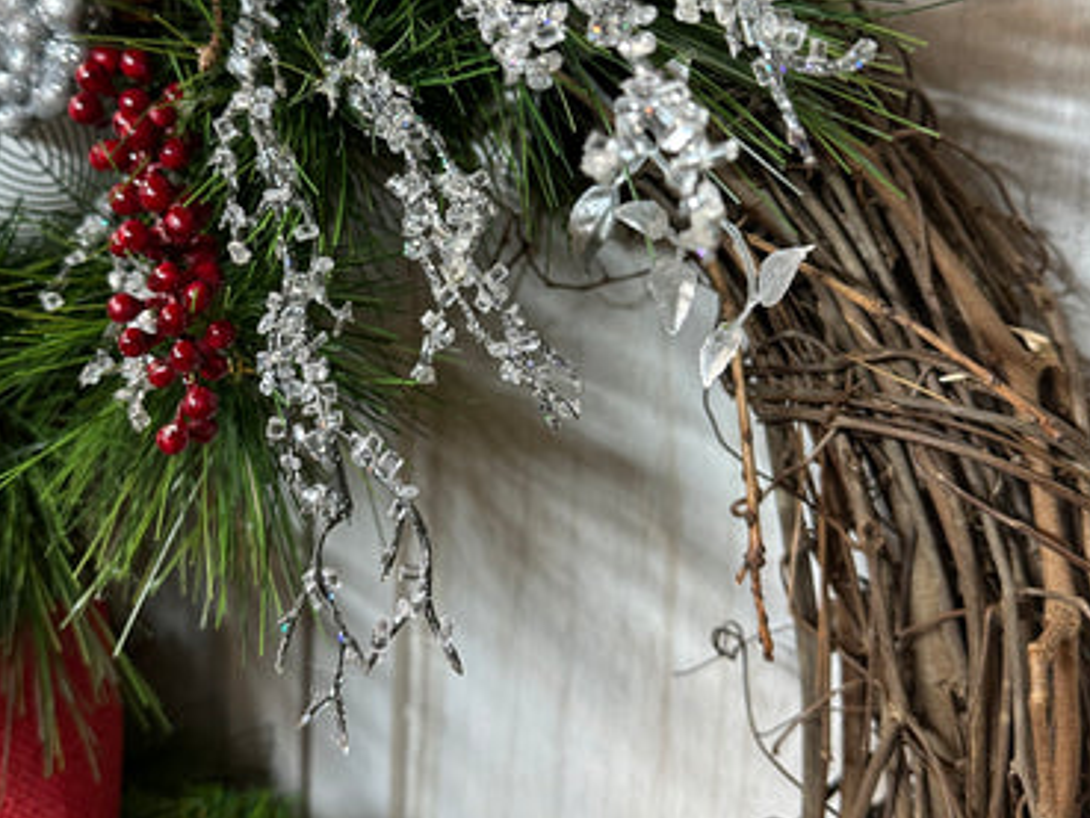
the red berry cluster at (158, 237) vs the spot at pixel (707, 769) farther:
The spot at pixel (707, 769).
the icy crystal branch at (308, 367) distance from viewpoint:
52.2 centimeters.
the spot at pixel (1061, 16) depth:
56.8 centimeters.
